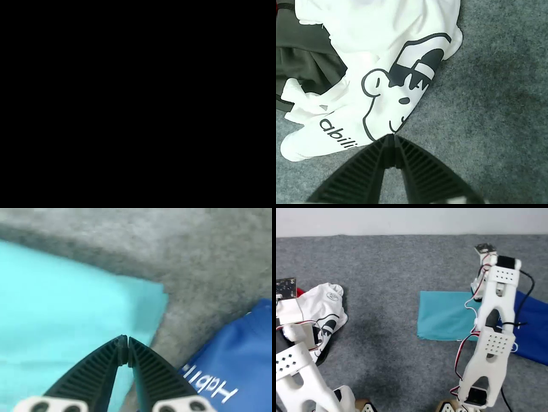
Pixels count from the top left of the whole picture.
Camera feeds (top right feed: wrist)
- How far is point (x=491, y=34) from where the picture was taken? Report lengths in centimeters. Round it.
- 25 centimeters
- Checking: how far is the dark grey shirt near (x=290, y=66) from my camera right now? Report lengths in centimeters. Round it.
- 23 centimeters
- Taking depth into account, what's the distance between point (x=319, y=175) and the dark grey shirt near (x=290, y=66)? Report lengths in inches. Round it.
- 5 inches
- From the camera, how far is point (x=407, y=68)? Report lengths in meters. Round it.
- 0.20 meters
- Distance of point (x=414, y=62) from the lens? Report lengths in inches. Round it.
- 8 inches
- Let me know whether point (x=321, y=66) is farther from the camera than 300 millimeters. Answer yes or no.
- No
